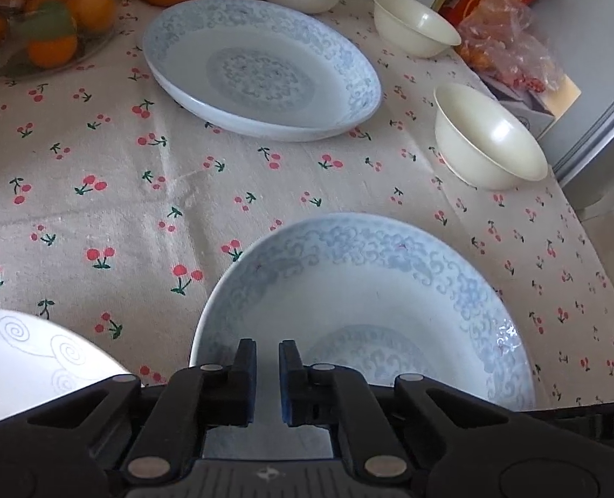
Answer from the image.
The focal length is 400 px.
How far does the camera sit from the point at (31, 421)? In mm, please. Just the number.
63
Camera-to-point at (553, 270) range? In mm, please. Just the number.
297
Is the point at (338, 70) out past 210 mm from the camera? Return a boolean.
True
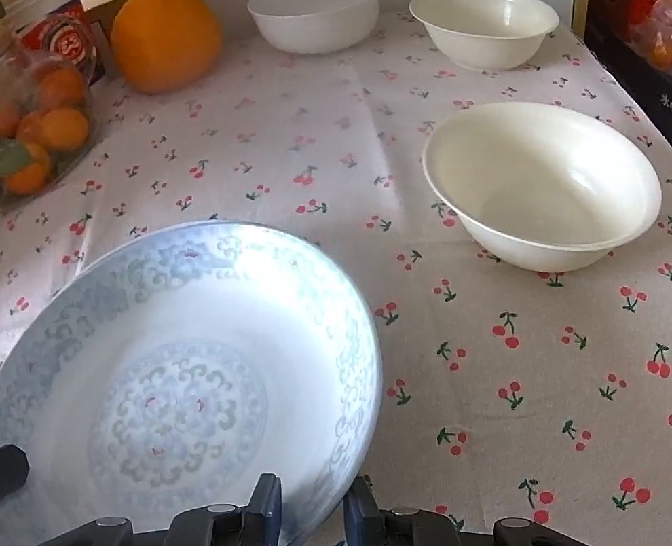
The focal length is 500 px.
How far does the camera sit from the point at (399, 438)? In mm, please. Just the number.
194
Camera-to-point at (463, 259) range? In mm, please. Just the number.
247
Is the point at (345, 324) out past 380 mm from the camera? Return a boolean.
False
